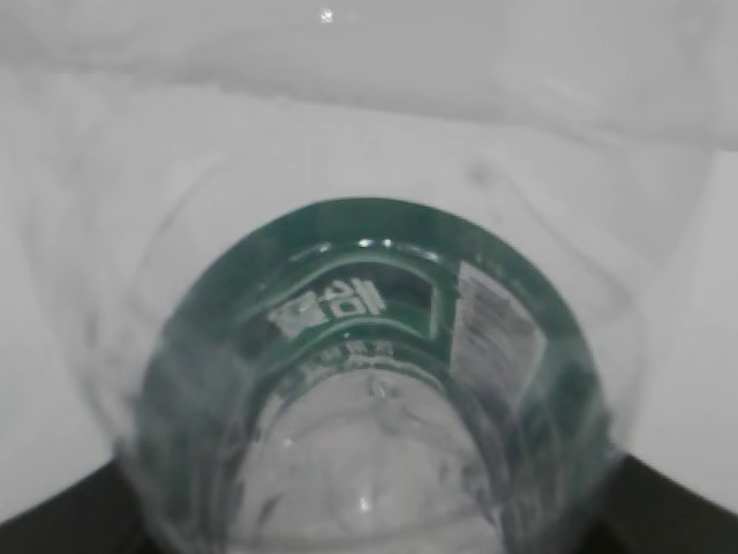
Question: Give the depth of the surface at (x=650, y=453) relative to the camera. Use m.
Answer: approximately 0.180 meters

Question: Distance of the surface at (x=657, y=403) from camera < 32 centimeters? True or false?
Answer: true

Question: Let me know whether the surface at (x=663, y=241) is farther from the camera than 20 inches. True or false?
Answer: false

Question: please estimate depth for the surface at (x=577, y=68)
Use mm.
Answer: approximately 363 millimeters

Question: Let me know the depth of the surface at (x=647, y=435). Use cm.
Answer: approximately 18.5 centimeters

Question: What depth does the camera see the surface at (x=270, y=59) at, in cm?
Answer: approximately 37.7 centimeters

